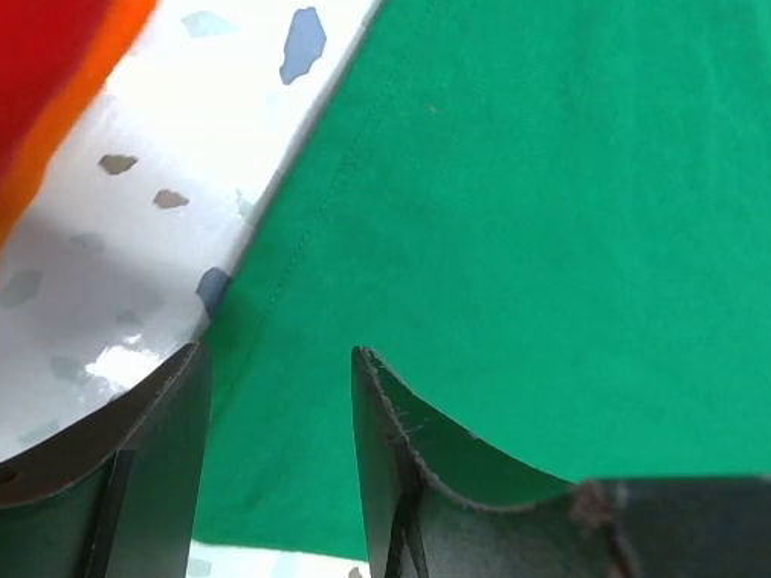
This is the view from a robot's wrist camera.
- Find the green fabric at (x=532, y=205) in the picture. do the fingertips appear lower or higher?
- lower
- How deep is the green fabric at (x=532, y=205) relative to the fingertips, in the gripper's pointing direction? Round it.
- 0.08 m
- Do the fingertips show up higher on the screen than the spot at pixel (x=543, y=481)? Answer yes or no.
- yes
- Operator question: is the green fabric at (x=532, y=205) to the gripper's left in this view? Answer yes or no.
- no
